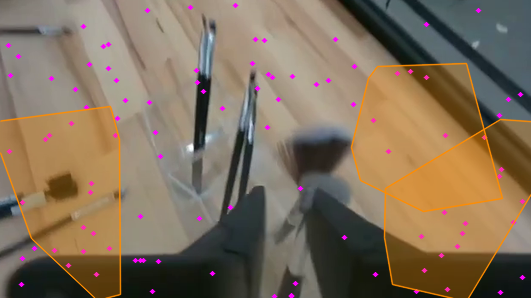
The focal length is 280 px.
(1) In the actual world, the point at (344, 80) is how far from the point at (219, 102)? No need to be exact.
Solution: Roughly 134 mm.
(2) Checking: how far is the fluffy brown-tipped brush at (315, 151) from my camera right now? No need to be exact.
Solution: Estimated at 130 mm.
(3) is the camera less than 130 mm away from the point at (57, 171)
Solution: no
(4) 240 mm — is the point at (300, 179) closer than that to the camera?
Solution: yes
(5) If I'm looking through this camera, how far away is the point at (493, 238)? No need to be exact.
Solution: 236 mm, roughly.
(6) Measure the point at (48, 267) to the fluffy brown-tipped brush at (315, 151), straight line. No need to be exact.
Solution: Straight line: 109 mm.
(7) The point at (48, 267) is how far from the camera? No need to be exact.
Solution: I'd estimate 34 mm.
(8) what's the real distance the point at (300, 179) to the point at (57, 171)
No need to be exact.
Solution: They're about 258 mm apart.
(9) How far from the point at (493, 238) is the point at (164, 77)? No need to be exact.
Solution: Close to 347 mm.
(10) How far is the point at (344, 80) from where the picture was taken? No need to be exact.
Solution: Maybe 296 mm.
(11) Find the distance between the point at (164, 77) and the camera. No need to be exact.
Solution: Looks like 303 mm.
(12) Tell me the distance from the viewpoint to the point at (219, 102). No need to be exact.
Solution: About 290 mm.
